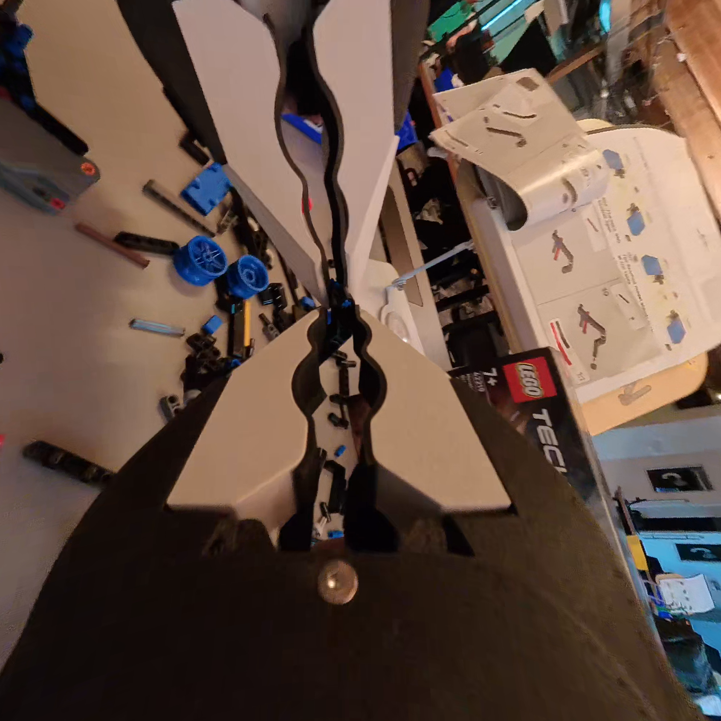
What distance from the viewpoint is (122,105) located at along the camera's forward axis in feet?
0.741

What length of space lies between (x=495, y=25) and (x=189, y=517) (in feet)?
19.694

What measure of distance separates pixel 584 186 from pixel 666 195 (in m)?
0.178

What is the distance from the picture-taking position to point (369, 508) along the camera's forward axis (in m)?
0.301

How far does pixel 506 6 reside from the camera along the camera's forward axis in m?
3.308

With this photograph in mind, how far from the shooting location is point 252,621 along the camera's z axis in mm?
46

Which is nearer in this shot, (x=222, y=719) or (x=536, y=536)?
(x=222, y=719)

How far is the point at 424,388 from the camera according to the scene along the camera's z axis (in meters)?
0.092

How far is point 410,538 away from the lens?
6.0cm

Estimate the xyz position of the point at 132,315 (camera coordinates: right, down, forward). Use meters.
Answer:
(-0.140, -0.027, 0.199)

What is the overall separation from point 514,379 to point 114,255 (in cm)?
29.0

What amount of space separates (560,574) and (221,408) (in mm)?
73

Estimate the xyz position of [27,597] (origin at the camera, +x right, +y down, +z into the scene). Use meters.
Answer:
(-0.138, 0.097, 0.138)

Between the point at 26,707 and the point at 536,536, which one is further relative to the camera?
the point at 536,536

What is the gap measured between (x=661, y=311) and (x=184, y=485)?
516 mm

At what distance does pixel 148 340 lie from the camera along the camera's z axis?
204 millimetres

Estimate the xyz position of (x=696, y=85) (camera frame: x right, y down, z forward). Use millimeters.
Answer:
(4810, -3982, 5090)

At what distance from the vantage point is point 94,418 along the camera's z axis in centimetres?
17.1

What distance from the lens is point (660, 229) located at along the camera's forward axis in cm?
42.5

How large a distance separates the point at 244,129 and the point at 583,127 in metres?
0.470
